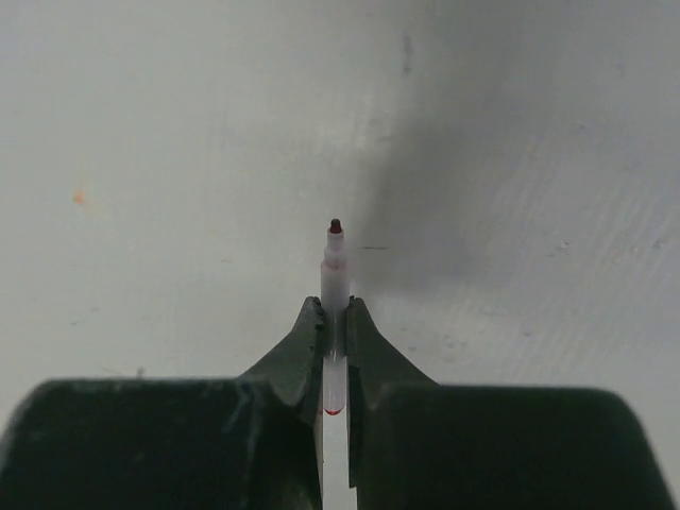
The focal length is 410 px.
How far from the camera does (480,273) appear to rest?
6.07 inches

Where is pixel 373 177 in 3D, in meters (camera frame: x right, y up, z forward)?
(0.012, 0.029, 0.150)

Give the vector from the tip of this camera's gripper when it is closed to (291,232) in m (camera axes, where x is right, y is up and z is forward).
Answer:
(-0.018, 0.028, 0.015)

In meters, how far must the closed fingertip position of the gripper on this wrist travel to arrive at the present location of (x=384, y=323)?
0.030

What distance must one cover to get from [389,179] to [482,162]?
3.2 centimetres

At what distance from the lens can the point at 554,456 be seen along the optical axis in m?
0.031

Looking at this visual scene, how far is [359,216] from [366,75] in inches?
1.92

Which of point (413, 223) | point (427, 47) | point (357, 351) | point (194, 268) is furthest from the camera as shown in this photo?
point (194, 268)

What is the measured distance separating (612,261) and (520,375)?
5.6 cm

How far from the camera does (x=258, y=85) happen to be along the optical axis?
5.78 inches

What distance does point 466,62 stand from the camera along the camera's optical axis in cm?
13.0

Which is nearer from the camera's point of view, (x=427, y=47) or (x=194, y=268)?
(x=427, y=47)

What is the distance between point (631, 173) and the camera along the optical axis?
5.19 inches

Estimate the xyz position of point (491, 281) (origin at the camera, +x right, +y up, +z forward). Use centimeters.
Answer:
(5.6, -0.9, 15.4)

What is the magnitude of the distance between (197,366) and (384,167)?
0.132 meters

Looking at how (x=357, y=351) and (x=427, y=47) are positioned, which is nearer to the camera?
(x=357, y=351)

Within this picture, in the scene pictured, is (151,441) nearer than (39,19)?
Yes

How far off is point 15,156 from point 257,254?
0.117 m

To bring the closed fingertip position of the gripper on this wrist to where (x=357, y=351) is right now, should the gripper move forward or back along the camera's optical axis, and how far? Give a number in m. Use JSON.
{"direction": "back", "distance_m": 0.055}

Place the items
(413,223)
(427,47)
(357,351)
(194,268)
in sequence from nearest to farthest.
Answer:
(357,351)
(427,47)
(413,223)
(194,268)

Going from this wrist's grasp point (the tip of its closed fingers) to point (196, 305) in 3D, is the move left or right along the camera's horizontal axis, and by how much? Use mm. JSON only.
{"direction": "left", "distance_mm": 65}

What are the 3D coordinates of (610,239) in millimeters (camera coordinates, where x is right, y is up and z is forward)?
(92, 6, 140)

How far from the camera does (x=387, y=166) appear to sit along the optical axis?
147 millimetres

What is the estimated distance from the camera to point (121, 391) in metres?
0.034

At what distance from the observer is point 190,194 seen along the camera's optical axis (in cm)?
16.8

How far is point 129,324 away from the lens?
0.201 meters
